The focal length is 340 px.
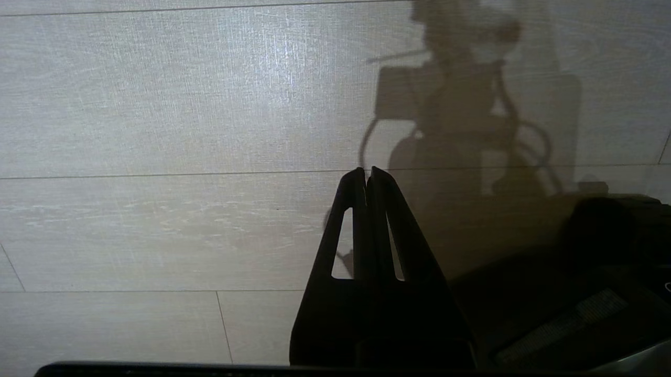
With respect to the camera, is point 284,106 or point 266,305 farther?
point 266,305

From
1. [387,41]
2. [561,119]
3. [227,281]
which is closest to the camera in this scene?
[387,41]

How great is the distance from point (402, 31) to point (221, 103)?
227mm

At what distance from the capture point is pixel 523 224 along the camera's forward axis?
47.3 cm

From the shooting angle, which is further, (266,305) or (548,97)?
(266,305)

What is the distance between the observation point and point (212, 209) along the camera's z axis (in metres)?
0.48

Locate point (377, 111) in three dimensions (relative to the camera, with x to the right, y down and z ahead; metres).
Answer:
(0.049, -0.095, 0.417)

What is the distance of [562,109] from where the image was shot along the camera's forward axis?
40.9 cm

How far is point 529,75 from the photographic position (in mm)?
395

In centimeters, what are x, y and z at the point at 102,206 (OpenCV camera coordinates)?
(-33.2, 2.4, 48.1)

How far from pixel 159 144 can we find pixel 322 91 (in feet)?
0.72

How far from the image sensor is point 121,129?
0.43m

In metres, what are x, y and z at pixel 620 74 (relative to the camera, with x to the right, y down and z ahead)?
(0.326, -0.132, 0.392)

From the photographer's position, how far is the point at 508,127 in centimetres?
42.0

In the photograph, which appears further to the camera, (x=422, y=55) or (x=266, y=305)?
(x=266, y=305)

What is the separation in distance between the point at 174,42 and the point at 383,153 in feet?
0.91

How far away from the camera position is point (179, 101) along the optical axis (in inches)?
16.42

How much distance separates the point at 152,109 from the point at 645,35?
1.880 feet

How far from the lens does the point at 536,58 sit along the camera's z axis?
0.39 m

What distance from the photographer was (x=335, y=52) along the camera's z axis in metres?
0.39

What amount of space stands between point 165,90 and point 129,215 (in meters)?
0.20

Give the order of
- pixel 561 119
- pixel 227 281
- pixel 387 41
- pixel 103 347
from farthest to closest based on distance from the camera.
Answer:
pixel 103 347, pixel 227 281, pixel 561 119, pixel 387 41

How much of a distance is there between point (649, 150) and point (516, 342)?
1.043 feet
